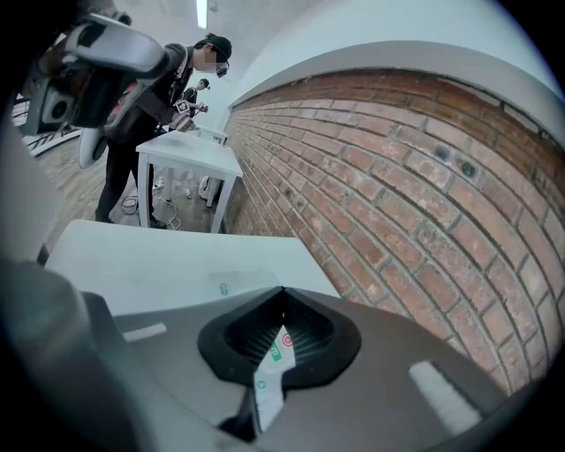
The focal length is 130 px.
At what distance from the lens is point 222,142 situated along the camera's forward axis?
7.013ft

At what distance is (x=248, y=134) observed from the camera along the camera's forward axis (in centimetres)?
110.9

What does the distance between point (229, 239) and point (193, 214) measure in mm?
1269

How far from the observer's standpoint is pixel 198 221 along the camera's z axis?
1.21 m

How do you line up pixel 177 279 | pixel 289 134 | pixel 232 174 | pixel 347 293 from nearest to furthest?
pixel 177 279 → pixel 347 293 → pixel 289 134 → pixel 232 174

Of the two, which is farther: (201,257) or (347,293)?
(347,293)

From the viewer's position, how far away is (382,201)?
0.894 feet

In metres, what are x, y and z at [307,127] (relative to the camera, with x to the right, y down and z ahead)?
(0.101, -0.419, 0.499)

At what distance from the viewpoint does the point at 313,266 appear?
0.36 metres

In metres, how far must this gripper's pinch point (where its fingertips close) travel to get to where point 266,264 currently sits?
0.19

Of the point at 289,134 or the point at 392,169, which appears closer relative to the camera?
the point at 392,169

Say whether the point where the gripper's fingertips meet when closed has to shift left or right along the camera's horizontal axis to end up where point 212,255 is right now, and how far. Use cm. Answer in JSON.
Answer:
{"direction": "left", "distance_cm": 13.3}

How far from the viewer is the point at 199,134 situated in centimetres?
195.3

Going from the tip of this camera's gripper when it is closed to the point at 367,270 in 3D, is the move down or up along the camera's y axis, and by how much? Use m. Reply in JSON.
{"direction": "down", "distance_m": 0.061}

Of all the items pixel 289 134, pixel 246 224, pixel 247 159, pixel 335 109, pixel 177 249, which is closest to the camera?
pixel 177 249

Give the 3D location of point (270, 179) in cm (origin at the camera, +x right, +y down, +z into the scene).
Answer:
(-7.3, -23.3, 67.5)

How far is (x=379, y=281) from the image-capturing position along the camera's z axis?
257mm

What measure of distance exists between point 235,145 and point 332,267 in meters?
1.72

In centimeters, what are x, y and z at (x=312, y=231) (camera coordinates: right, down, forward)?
(9.1, 2.6, 43.2)

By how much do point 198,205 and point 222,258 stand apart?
1448mm

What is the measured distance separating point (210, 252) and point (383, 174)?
0.43 metres

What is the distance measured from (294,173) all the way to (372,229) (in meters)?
0.38

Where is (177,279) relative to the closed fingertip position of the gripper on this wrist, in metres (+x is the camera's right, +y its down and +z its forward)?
(-0.161, 0.035, 0.061)

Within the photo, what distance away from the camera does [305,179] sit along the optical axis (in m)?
0.48

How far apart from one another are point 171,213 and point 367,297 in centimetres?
158.3

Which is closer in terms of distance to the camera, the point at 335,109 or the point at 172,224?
the point at 335,109

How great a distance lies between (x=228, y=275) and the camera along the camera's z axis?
0.677 ft
